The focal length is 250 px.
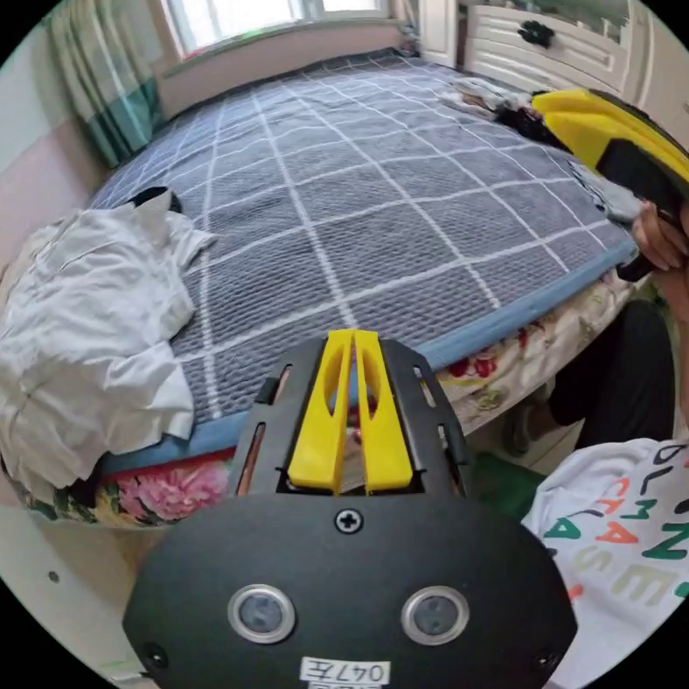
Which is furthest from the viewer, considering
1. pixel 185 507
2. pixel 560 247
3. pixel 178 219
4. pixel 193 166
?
pixel 193 166

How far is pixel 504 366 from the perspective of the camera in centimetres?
26.4

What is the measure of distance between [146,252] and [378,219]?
41.7cm

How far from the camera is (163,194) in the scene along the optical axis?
352 mm

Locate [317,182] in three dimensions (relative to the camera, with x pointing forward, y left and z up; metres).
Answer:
(0.431, 0.057, 0.327)

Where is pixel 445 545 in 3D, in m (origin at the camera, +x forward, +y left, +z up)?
(0.042, -0.022, -0.046)

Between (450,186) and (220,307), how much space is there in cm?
47.2

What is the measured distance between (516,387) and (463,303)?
0.13m

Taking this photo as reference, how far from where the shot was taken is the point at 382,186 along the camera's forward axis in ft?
1.33

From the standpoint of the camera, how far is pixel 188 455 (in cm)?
23.7

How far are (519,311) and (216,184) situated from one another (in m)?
0.67

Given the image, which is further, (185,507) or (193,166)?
(193,166)

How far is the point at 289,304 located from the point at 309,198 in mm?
244

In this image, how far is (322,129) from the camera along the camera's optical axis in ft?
1.82

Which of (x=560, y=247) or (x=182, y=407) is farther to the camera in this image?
(x=560, y=247)

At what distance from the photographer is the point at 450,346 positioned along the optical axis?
0.26 m

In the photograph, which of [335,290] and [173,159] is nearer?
[335,290]

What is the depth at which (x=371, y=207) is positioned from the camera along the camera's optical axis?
0.38 m

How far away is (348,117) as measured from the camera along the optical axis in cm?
59.0

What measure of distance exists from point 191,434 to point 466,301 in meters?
0.37

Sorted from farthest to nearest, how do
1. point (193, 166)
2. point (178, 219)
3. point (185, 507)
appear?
point (193, 166)
point (178, 219)
point (185, 507)

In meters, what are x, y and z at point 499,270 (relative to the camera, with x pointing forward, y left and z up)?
(0.300, -0.223, 0.105)

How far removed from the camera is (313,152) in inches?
19.34
